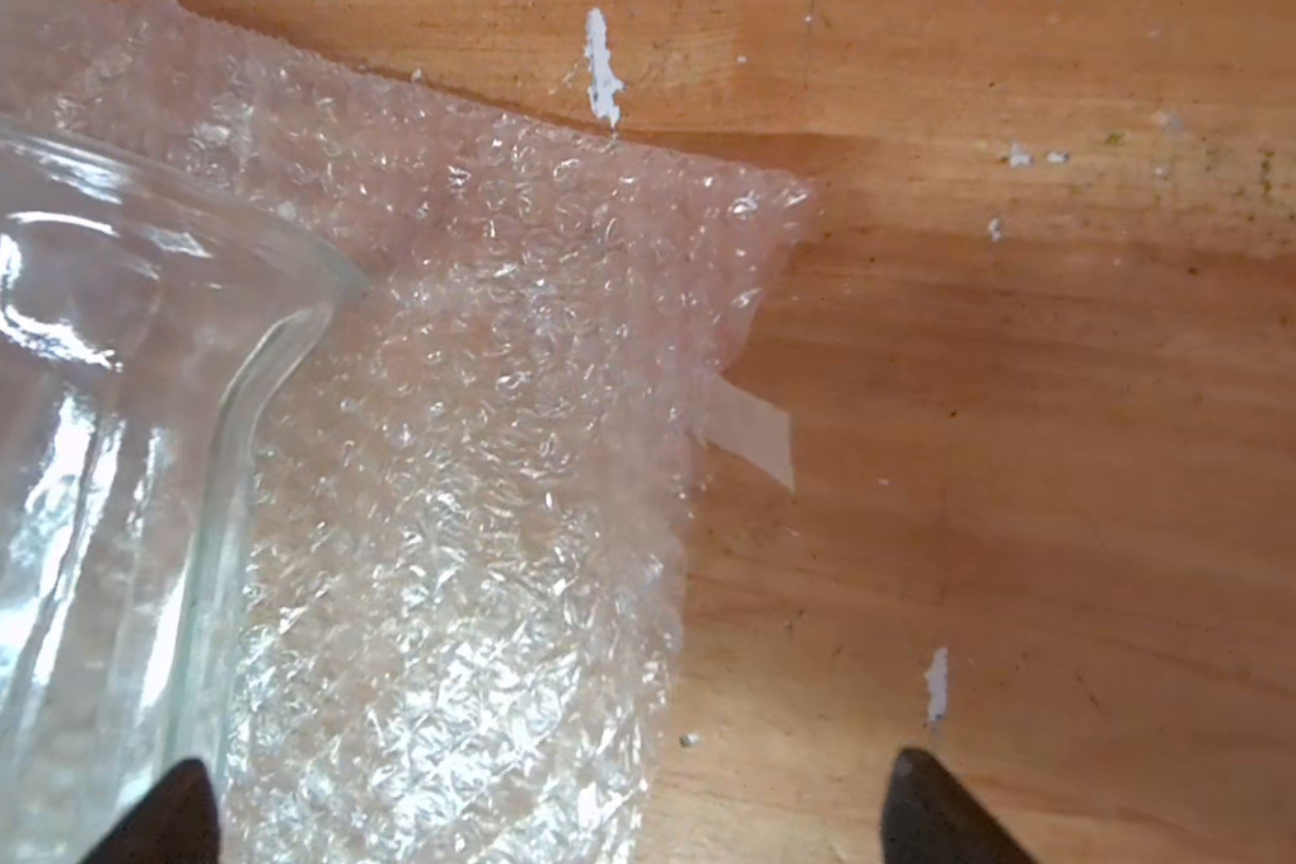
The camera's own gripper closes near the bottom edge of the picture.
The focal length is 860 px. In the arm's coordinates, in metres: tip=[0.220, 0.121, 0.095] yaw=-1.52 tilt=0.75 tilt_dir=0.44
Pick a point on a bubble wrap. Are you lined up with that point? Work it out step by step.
Bubble wrap: at (476, 680)
Spot straight below the gripper: (702, 680)
Offset right in the picture ≈ -0.050 m
Offset up in the picture ≈ -0.002 m
Picture right, in the arm's axes = (cos(yaw), sin(yaw)) = (cos(-1.52), sin(-1.52)) = (0.051, -0.999)
Picture up, in the arm's axes = (-sin(yaw), cos(yaw)) = (0.999, 0.051)
Move = offset right × picture right + offset up × picture up = -0.050 × (0.051, -0.999) + (-0.002) × (0.999, 0.051) = (-0.005, 0.050) m
New position = tip + move = (0.220, 0.121) + (-0.005, 0.050) = (0.215, 0.171) m
Length of the move = √((-0.005)² + 0.050²) = 0.050 m
Lined up (within 0.02 m)? 0.050 ≥ 0.02, so no
